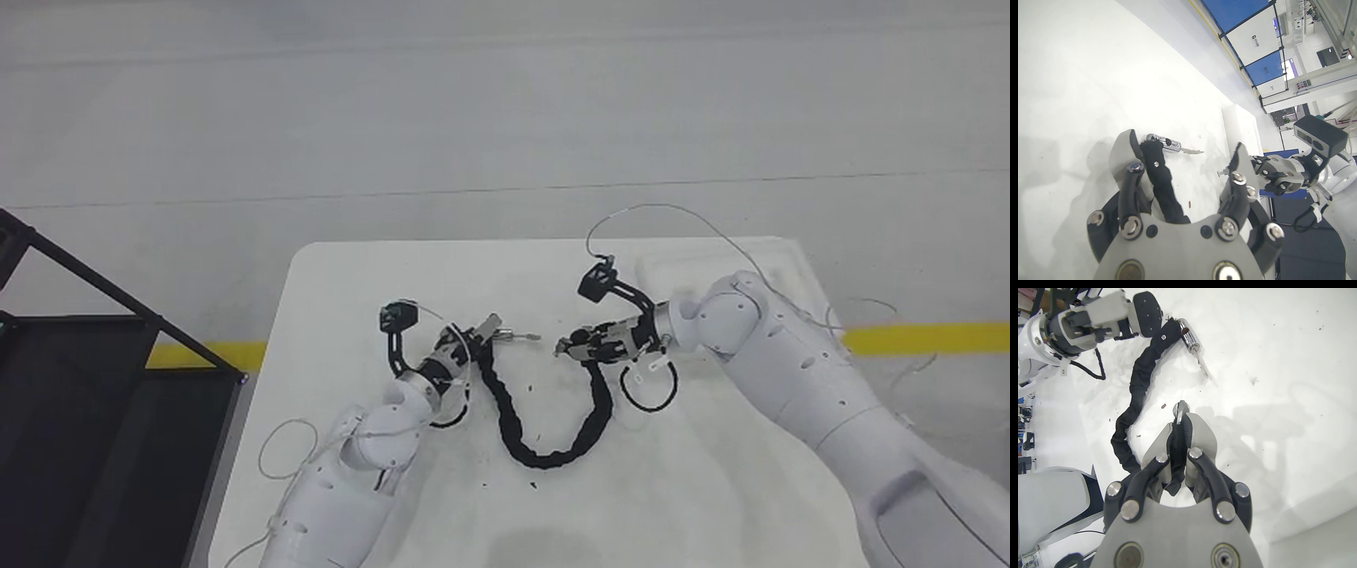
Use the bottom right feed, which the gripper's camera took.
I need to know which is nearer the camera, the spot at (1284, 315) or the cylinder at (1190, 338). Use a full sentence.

Comparing the spot at (1284, 315) and the cylinder at (1190, 338), the smaller distance from the camera belongs to the spot at (1284, 315).

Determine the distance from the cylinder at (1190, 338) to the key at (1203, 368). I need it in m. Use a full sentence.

Going straight from the cylinder at (1190, 338) to the key at (1203, 368) covers 0.046 metres.

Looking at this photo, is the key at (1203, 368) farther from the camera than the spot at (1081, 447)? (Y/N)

N.

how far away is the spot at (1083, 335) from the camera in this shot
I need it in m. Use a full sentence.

The z-distance from the camera to the spot at (1083, 335) is 0.151 metres.

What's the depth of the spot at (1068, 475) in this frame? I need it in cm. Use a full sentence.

The distance between the lens and the spot at (1068, 475) is 40.8 centimetres.

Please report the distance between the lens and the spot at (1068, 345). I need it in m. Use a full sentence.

Relative to the camera, the spot at (1068, 345) sits at a depth of 0.170 metres.

